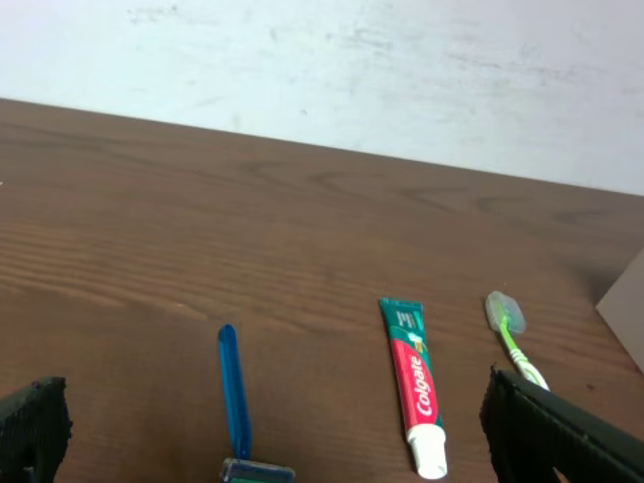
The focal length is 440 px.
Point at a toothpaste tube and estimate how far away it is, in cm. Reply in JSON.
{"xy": [403, 313], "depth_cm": 33.8}
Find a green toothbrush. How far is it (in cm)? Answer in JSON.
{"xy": [507, 321], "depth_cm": 34.7}
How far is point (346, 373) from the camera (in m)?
0.299
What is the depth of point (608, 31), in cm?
49.3
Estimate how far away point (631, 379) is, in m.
0.331
